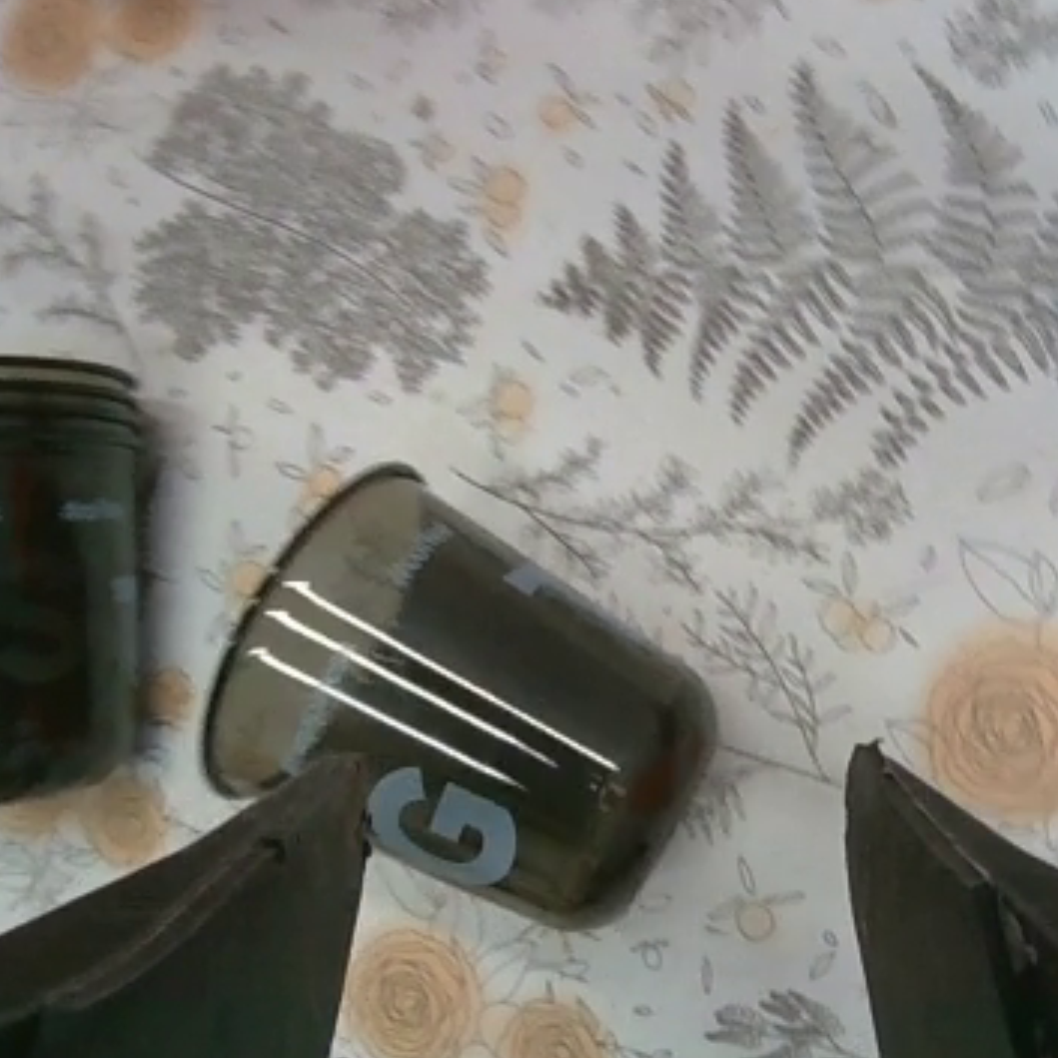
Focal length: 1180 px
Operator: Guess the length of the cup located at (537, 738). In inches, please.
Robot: 4 inches, roughly.
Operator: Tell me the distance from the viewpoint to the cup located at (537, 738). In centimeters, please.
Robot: Its depth is about 24 centimeters.
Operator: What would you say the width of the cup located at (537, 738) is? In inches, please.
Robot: 3 inches, roughly.
